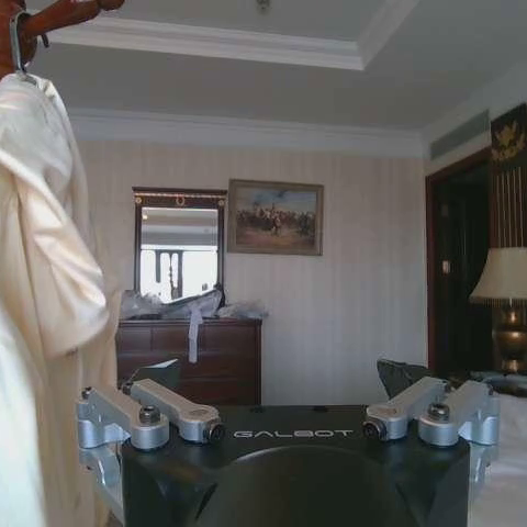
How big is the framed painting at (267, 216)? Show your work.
Physical size ≈ 80.4 cm
Edge pixels: (228, 215), (322, 219)
Size in the image = √((322 - 228)² + (219 - 215)²) = 94 px
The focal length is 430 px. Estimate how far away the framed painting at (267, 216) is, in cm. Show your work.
Depth = focal length · physical size / size in the image = 430 · 80.4 / 94 = 367.8 cm
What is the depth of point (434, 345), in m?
3.717
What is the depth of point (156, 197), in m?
3.460
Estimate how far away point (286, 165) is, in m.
3.718
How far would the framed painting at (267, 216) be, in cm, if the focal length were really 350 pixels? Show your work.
Depth = focal length · physical size / size in the image = 350 · 80.4 / 94 = 299.4 cm
